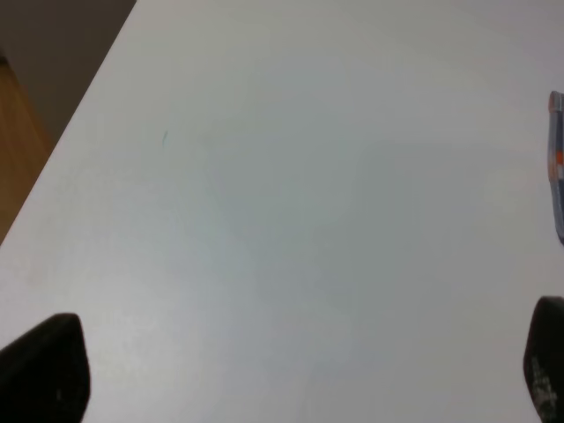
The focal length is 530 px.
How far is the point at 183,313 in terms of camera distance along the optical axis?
30.1 centimetres

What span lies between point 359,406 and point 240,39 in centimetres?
27.5

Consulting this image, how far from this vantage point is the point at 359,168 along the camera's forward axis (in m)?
0.357

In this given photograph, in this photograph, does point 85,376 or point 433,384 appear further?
point 433,384

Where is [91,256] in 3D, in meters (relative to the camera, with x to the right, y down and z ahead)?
(-0.111, 0.028, 0.315)

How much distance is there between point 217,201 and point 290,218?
47mm

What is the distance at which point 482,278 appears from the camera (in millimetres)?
323

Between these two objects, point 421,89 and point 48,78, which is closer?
point 421,89

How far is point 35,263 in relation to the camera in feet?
1.019

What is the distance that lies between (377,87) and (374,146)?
0.054 metres

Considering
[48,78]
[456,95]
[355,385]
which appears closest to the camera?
[355,385]

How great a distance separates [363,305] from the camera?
310 mm

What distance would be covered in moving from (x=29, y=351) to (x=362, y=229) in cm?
25.9

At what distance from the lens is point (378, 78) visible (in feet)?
1.308

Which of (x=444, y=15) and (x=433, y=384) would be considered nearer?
(x=433, y=384)

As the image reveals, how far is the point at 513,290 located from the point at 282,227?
142mm

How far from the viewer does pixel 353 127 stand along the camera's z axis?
374 millimetres

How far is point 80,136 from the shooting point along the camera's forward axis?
1.170 ft

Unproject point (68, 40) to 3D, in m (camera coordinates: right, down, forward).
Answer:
(-0.325, -0.257, 0.830)

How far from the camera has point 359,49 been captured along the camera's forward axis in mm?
413

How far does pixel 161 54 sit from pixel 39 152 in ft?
3.066

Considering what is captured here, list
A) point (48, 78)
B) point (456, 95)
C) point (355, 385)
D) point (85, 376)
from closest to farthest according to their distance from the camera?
point (85, 376)
point (355, 385)
point (456, 95)
point (48, 78)

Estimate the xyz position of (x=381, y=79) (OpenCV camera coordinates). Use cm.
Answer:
(7.4, -9.5, 39.8)
